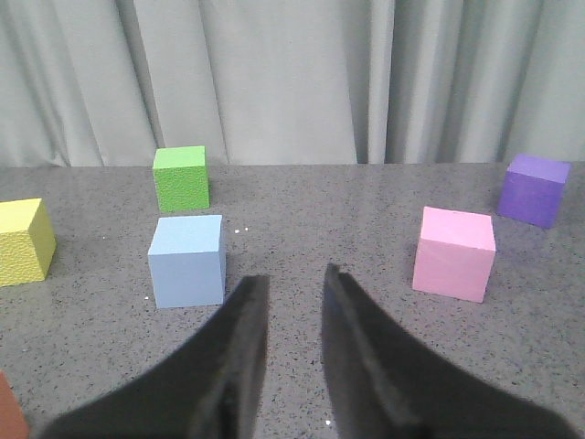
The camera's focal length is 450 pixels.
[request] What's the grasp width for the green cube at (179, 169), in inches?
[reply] 2.4 inches
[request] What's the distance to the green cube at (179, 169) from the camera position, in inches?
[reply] 21.0 inches
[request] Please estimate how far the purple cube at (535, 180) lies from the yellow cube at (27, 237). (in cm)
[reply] 52.8 centimetres
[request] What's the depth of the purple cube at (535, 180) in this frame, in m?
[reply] 0.506 metres
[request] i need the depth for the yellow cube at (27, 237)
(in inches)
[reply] 16.5 inches
